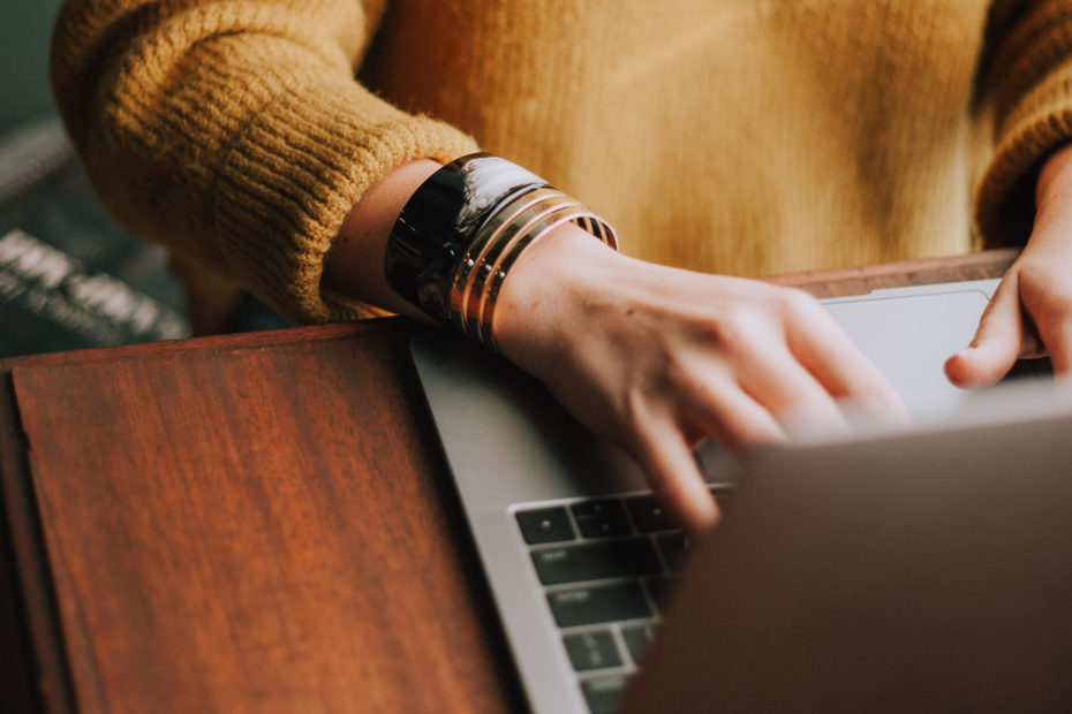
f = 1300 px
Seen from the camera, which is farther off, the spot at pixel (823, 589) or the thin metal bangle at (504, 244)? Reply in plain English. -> In this photo, of the spot at pixel (823, 589) and the thin metal bangle at (504, 244), the more distant one is the thin metal bangle at (504, 244).
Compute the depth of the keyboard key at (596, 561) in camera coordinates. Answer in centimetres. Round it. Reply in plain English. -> The keyboard key at (596, 561) appears at a camera distance of 40 cm.
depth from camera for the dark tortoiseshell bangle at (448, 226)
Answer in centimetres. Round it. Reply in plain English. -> The camera sees the dark tortoiseshell bangle at (448, 226) at a depth of 47 cm.
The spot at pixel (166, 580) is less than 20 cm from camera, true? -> no
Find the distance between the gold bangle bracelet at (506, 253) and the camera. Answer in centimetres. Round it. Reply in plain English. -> The gold bangle bracelet at (506, 253) has a depth from the camera of 47 cm.
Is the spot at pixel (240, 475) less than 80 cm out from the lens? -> yes
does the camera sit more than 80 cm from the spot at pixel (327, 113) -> no
